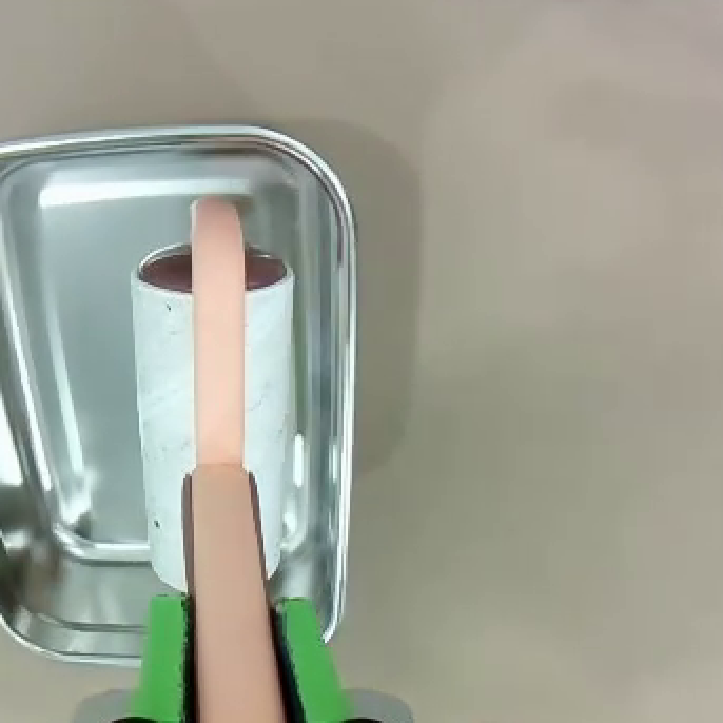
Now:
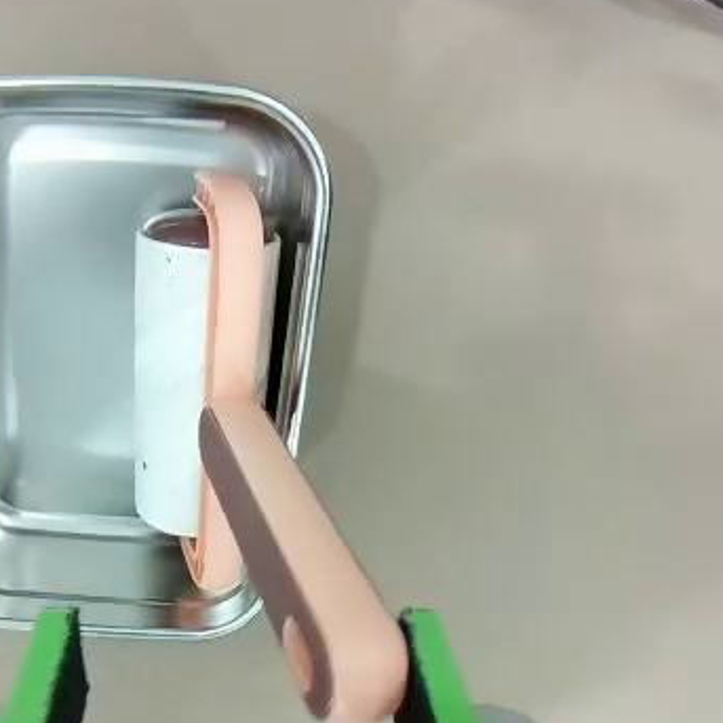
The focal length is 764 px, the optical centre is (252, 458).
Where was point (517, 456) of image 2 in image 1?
[591, 453]
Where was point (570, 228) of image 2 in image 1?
[627, 214]
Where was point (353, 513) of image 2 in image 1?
[425, 521]
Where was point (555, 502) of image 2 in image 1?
[635, 497]
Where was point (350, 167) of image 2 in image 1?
[386, 174]
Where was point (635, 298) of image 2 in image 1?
[703, 281]
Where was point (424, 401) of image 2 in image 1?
[489, 406]
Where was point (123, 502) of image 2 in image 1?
hidden
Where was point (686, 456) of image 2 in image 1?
out of view
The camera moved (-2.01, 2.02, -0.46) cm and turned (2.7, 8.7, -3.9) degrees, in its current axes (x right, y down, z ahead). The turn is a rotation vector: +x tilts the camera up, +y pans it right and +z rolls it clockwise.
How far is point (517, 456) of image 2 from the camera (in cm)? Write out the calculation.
Same point in image 1: (591, 453)
Lens distortion: too large to triangulate
Depth by eye ≈ 30.4 cm
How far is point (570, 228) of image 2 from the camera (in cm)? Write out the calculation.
Same point in image 1: (627, 214)
Lens distortion: too large to triangulate
Depth by eye ≈ 25.8 cm
